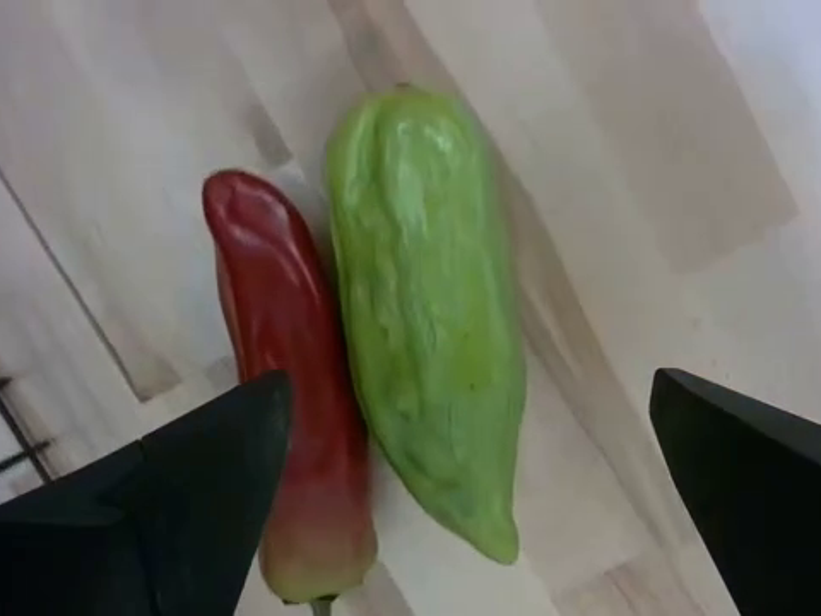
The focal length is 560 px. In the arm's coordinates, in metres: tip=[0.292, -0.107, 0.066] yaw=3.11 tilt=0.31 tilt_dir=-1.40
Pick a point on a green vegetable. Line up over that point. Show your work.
Green vegetable: pixel (428, 325)
Going straight down, the gripper lands at: (482, 371)
Error right in the image ≈ -0.013 m
Error up in the image ≈ 0.012 m
Image right, in the arm's axes = (cos(yaw), sin(yaw)) = (cos(3.11), sin(3.11)) = (-1.000, 0.032)
Image up, in the arm's axes = (-sin(yaw), cos(yaw)) = (-0.032, -1.000)
Move = error right × image right + error up × image up = -0.013 × (-1.000, 0.032) + 0.012 × (-0.032, -1.000) = (0.013, -0.012) m
Target = tip + move = (0.292, -0.107) + (0.013, -0.012) = (0.305, -0.119) m
Length of the move = √(0.013² + (-0.012)²) = 0.018 m
Lined up already (within 0.02 m)? 0.018 < 0.02, so yes
